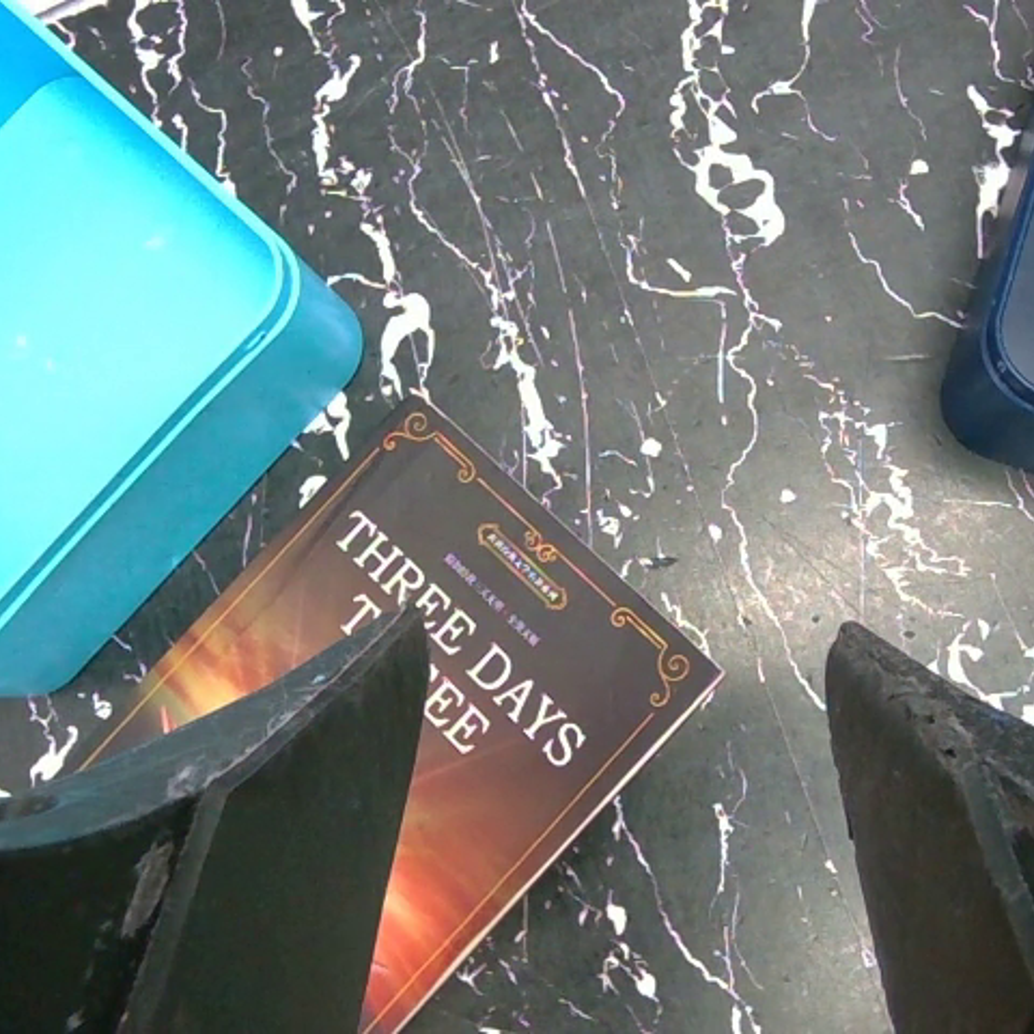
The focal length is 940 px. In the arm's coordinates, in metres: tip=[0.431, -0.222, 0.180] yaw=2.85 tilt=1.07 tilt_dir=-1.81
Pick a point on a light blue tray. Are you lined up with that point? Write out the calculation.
Light blue tray: pixel (44, 345)
Going straight down, the gripper lands at: (669, 668)
Error right in the image ≈ -0.236 m
Error up in the image ≈ 0.121 m
Image right, in the arm's axes = (cos(yaw), sin(yaw)) = (cos(2.85), sin(2.85)) = (-0.958, 0.287)
Image up, in the arm's axes = (-sin(yaw), cos(yaw)) = (-0.287, -0.958)
Move = error right × image right + error up × image up = -0.236 × (-0.958, 0.287) + 0.121 × (-0.287, -0.958) = (0.191, -0.184) m
Target = tip + move = (0.431, -0.222) + (0.191, -0.184) = (0.622, -0.406) m
Distance to move = √(0.191² + (-0.184)²) = 0.265 m
Lined up (within 0.02 m)? 0.265 ≥ 0.02, so no
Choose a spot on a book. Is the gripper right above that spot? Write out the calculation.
Book: pixel (571, 677)
Going straight down, the gripper lands at: (669, 668)
Error right in the image ≈ -0.032 m
Error up in the image ≈ -0.002 m
Image right, in the arm's axes = (cos(yaw), sin(yaw)) = (cos(2.85), sin(2.85)) = (-0.958, 0.287)
Image up, in the arm's axes = (-sin(yaw), cos(yaw)) = (-0.287, -0.958)
Move = error right × image right + error up × image up = -0.032 × (-0.958, 0.287) + (-0.002) × (-0.287, -0.958) = (0.031, -0.007) m
Target = tip + move = (0.431, -0.222) + (0.031, -0.007) = (0.462, -0.229) m
Distance to move = √(0.031² + (-0.007)²) = 0.032 m
Lined up (within 0.02 m)? 0.032 ≥ 0.02, so no
